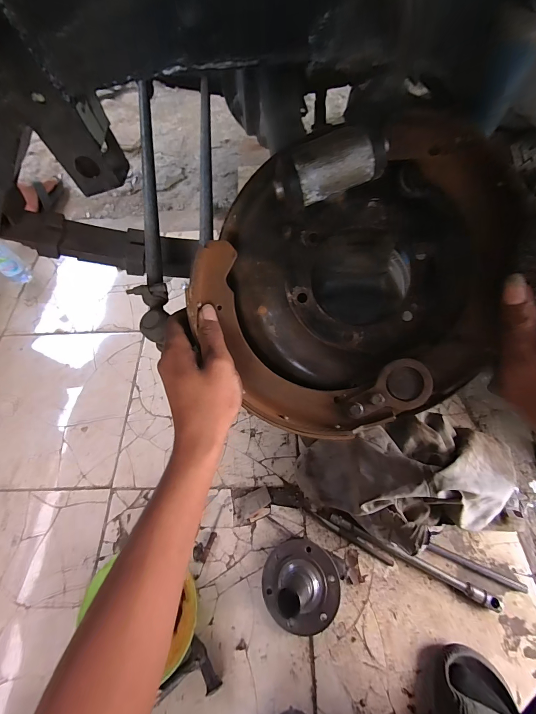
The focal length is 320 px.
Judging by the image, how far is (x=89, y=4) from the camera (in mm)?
259

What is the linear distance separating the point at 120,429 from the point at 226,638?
1.520 feet

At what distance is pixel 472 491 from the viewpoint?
1.566 ft

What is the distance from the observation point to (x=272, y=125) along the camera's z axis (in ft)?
2.183

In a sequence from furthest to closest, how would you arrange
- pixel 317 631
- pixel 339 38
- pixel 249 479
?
pixel 249 479, pixel 317 631, pixel 339 38

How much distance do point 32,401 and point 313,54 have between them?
0.888 metres

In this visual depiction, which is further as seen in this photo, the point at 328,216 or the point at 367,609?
the point at 367,609

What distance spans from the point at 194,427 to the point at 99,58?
34.1cm

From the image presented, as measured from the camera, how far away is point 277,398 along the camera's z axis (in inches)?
11.71

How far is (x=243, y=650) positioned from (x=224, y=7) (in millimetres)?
827

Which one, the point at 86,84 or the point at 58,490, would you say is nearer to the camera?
the point at 86,84

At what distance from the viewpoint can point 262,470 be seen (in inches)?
27.03

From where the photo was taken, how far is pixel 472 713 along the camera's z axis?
42.9 cm

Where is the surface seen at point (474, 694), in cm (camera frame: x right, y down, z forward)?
(29.2, 47.7, 44.7)

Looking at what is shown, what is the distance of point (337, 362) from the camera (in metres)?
0.302

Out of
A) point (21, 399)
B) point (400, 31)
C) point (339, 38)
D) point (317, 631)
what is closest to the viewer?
point (400, 31)

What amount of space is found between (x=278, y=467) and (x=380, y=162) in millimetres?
590

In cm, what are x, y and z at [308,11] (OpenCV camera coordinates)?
(3.5, -30.2, 27.7)

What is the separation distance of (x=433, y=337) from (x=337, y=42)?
28.6 cm

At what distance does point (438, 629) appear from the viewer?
517 mm

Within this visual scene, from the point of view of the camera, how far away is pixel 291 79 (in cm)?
60.6

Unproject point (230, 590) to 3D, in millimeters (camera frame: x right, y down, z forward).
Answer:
(-69, 425, 575)

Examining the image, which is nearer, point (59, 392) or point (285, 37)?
point (285, 37)
